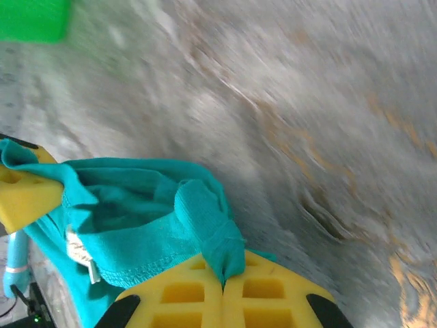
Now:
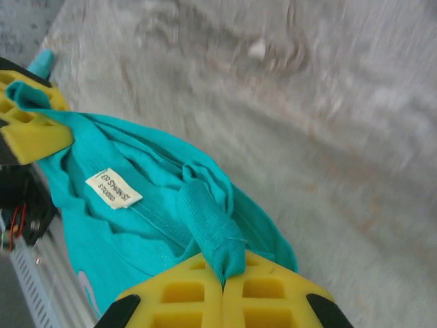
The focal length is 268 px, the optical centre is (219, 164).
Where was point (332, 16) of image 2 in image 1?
hidden
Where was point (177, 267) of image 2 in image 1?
on the gripper
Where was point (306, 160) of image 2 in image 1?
out of view
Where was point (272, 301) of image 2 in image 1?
on the gripper
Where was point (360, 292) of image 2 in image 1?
out of view
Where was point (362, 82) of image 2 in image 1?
hidden
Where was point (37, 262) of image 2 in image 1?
out of view
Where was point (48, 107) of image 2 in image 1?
moved
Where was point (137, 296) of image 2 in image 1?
on the gripper
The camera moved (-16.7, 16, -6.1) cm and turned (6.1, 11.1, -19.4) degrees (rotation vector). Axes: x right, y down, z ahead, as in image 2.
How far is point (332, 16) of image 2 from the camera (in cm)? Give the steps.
In image 1: hidden, so can't triangulate
Depth by eye ≈ 23.8 cm
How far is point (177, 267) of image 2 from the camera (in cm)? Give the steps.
In image 1: it moves with the camera, so can't triangulate
Depth by eye ≈ 7.9 cm
